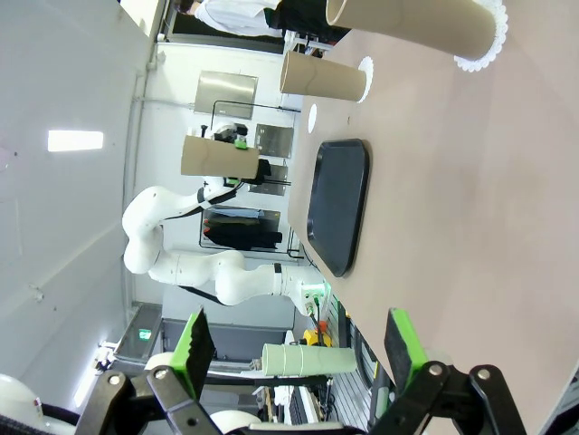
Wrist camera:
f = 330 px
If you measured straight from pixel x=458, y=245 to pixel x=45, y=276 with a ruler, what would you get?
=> about 9.8 feet
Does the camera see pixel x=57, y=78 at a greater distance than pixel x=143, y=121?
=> nope
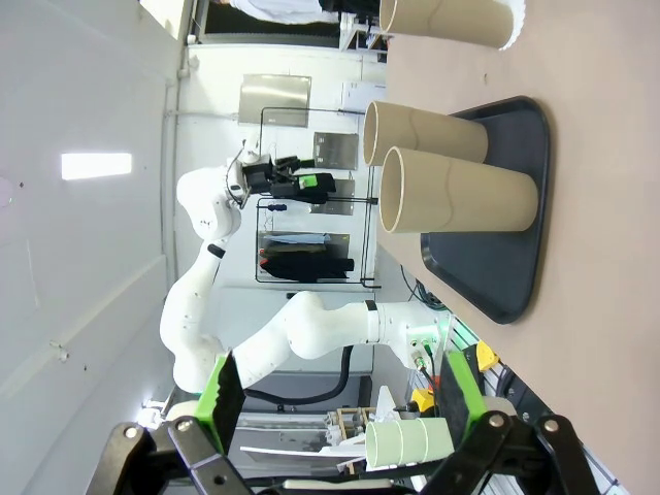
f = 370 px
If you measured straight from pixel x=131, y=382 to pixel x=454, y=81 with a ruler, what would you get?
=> about 11.9 feet
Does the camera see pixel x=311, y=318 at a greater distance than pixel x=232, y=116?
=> nope
